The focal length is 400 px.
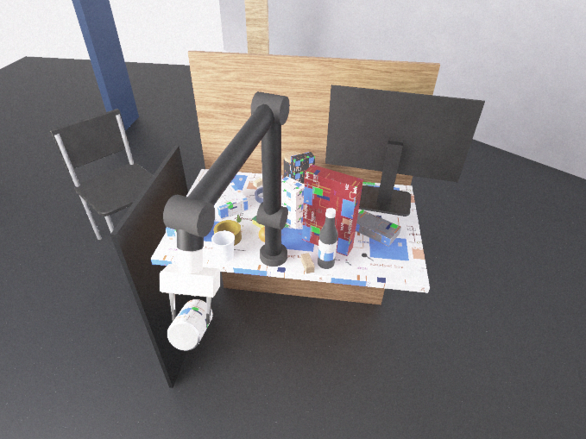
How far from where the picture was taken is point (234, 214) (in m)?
1.58

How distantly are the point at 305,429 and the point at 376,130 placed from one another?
1.38m

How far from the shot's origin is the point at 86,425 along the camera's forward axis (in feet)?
6.00

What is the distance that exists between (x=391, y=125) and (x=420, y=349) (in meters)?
1.32

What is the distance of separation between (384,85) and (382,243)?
630 millimetres

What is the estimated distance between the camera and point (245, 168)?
191.2cm

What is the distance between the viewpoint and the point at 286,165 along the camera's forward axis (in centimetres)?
167.2

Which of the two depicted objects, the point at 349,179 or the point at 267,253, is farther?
the point at 267,253

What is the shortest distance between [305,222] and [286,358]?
1016 millimetres

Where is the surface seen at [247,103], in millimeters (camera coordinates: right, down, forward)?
(-194, -496, 1702)

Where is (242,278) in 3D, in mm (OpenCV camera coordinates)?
(-306, 359, 2415)

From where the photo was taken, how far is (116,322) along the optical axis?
7.494ft

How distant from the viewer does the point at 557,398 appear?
6.445 feet

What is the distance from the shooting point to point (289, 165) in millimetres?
1665

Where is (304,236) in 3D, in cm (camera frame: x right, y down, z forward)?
(4.2, 6.4, 146.3)

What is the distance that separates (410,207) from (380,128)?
0.36 metres

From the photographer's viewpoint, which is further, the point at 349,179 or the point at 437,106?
the point at 437,106

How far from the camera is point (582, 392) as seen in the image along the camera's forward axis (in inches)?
78.24

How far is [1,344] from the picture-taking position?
215.9 cm

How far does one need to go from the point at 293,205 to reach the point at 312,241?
6.00 inches
